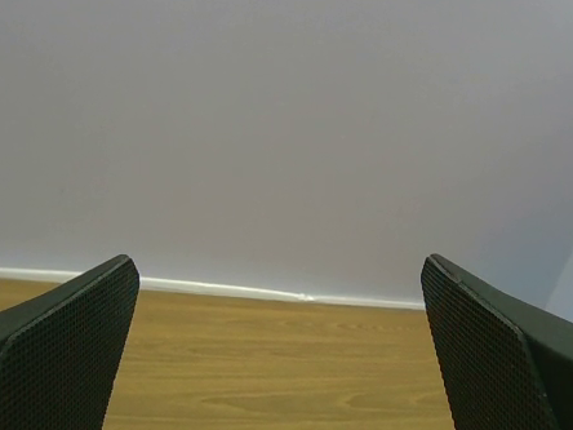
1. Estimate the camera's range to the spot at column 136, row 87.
Roughly 68.9 centimeters
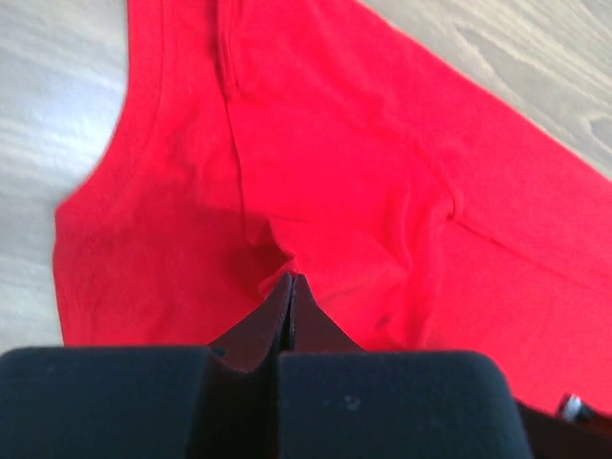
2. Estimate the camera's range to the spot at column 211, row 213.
Roughly 22.8 centimeters
